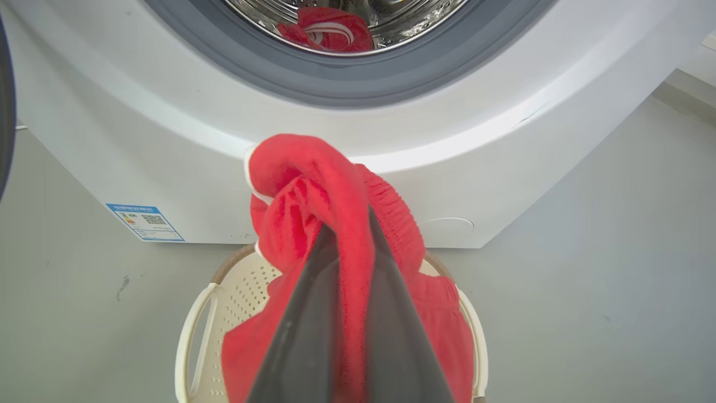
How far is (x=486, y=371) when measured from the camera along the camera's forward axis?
276 mm

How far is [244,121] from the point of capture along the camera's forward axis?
292 mm

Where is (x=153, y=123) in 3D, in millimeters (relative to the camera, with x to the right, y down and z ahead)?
(-201, -69, 267)

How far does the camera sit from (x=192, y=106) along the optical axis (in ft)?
0.90

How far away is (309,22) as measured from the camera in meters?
0.45

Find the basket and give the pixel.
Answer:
[193,330]

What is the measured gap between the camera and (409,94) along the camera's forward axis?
27.2cm

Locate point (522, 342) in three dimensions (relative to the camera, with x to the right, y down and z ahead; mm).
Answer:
(285, 256, 461)

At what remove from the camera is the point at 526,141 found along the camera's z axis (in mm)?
302

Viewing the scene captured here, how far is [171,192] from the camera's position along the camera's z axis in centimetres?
35.5

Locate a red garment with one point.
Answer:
[302, 184]

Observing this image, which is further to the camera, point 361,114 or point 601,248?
point 601,248

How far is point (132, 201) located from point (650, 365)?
2.907 ft

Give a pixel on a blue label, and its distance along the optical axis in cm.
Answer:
(145, 221), 41.3 cm

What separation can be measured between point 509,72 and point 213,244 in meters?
0.52

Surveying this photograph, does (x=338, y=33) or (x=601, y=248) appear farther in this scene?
(x=601, y=248)

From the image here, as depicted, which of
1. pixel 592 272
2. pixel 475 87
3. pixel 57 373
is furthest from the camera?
pixel 592 272

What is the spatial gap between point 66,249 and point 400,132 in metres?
0.62

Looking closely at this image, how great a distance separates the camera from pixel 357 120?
0.30 metres

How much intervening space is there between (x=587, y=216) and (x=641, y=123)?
62.2 centimetres
